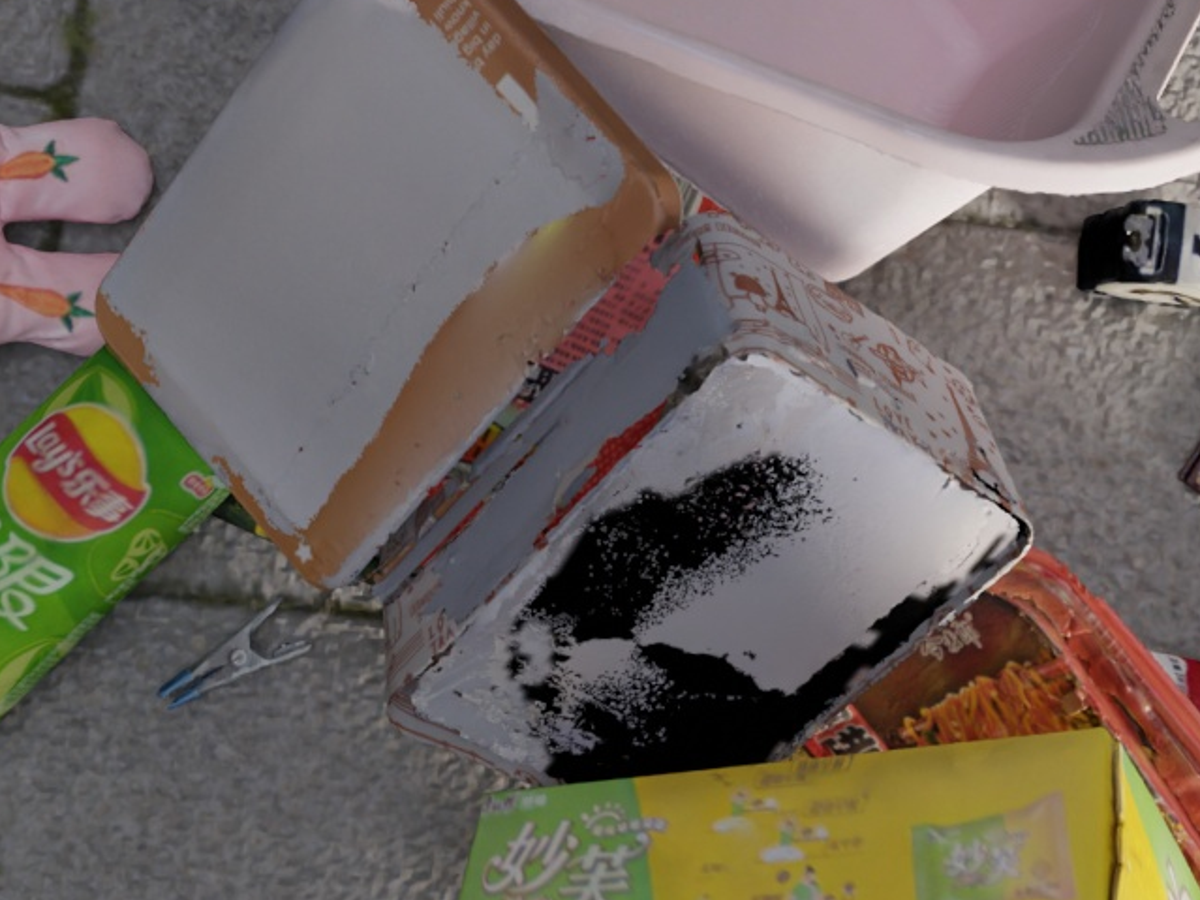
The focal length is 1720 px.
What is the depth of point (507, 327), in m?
0.598
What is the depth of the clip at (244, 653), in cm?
63.6
